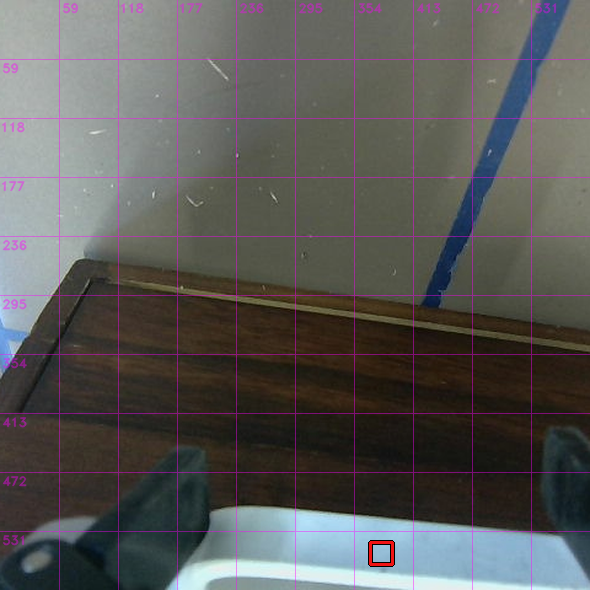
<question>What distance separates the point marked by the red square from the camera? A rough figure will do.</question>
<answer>14 centimetres.</answer>
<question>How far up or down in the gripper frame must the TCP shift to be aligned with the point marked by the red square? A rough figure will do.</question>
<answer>2 centimetres down.</answer>
